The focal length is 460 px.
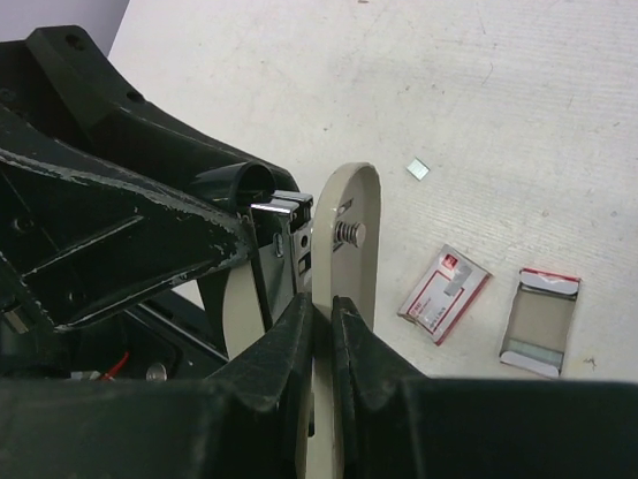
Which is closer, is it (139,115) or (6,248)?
(6,248)

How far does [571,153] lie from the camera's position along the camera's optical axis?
32.1 cm

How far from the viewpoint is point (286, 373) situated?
3.24 inches

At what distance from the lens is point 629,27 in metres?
0.317

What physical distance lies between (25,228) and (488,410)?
0.162m

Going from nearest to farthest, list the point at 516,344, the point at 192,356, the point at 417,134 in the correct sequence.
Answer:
the point at 516,344
the point at 417,134
the point at 192,356

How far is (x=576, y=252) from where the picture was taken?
0.307 metres

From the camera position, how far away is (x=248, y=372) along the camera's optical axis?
0.273 ft

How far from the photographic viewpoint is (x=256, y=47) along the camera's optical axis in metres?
0.505

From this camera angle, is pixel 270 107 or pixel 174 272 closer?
pixel 174 272

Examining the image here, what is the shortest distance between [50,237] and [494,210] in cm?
29.3

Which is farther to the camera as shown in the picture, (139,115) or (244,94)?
(244,94)

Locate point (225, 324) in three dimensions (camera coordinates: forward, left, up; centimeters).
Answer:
(16.1, 3.3, -3.0)

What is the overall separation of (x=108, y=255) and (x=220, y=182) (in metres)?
0.044

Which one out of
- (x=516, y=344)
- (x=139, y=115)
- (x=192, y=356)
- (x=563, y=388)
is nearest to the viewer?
(x=563, y=388)

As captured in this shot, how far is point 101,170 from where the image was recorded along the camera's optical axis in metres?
0.138

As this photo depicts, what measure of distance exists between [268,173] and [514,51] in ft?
0.959

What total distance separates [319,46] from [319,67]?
2.3 cm

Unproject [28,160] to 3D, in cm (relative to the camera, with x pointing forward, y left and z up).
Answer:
(13.5, 8.6, 2.3)

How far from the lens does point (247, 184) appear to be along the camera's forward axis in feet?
0.509

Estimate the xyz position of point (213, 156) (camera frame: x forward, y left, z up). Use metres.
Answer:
(0.164, 0.038, 0.030)

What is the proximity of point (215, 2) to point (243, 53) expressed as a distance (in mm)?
97

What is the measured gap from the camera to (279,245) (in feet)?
0.489
